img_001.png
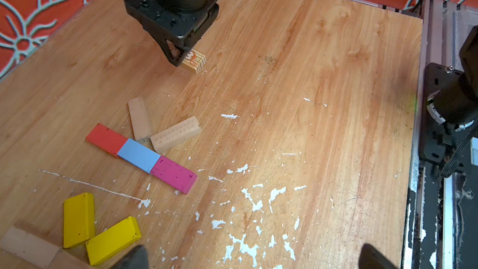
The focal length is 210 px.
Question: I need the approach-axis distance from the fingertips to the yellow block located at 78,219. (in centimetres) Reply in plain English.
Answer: The approach-axis offset between the TCP and the yellow block located at 78,219 is 13.6 cm.

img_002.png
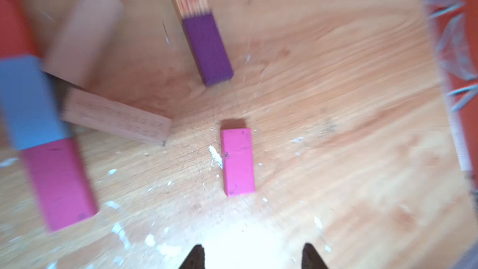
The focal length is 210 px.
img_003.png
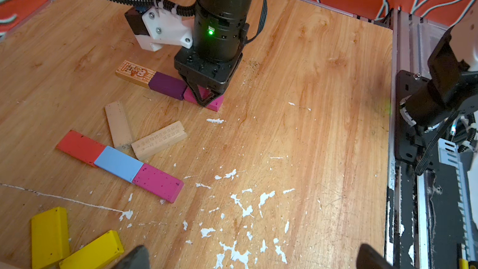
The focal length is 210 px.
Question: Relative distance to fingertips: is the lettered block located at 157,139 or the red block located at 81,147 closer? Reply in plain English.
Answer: Between the lettered block located at 157,139 and the red block located at 81,147, the closer to the fingers is the lettered block.

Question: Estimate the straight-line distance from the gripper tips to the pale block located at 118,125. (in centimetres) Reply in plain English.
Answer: Distance from the claw tips to the pale block located at 118,125 is estimated at 30.5 cm.

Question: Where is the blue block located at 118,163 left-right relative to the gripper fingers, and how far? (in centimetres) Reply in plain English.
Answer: With respect to the gripper tips, the lateral displacement of the blue block located at 118,163 is 18.6 cm left.

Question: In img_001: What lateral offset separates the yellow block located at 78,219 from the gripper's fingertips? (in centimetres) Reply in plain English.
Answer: Relative to the jaws, the side-to-side position of the yellow block located at 78,219 is 22.9 cm left.

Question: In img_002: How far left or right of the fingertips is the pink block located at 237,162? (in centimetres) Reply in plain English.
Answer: The left/right gap between the gripper fingers and the pink block located at 237,162 measures 1.5 cm left.

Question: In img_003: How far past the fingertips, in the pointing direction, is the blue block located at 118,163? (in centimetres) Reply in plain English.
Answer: Along the gripper's pointing direction, the blue block located at 118,163 lies ahead of the fingertips by 18.0 cm.

